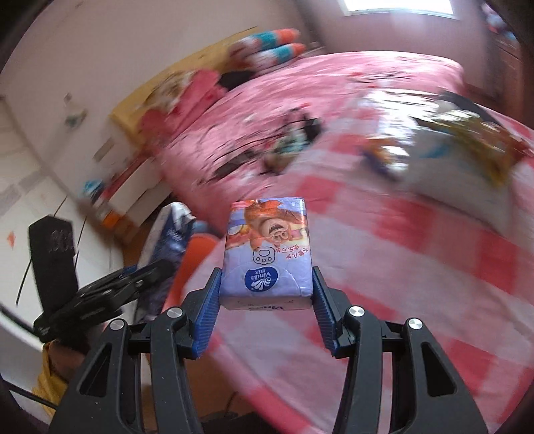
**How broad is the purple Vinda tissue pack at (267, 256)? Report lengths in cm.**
About 4.9 centimeters.

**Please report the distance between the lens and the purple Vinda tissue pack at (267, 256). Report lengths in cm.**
About 11.2 centimeters.

